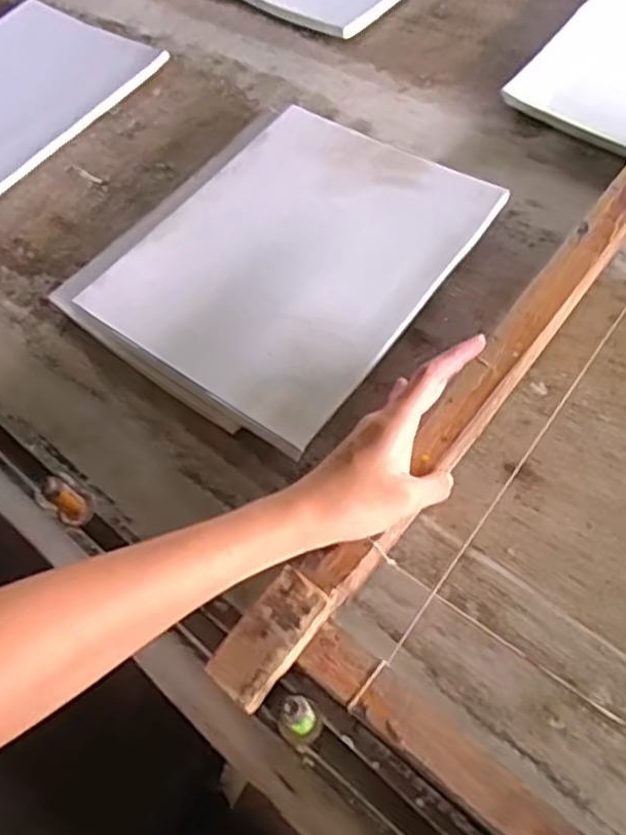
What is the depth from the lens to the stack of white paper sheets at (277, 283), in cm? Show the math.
Opposite edges: (381, 141), (172, 396)
True size parallel to the image plane: about 26.0 cm
Size in pixels = sqrt((381 - 172)^2 + (396 - 141)^2) = 330 px
Focal length: about 710 px
Distance = focal length * true size / size in pixels = 710 * 26.0 / 330 = 55.9 cm
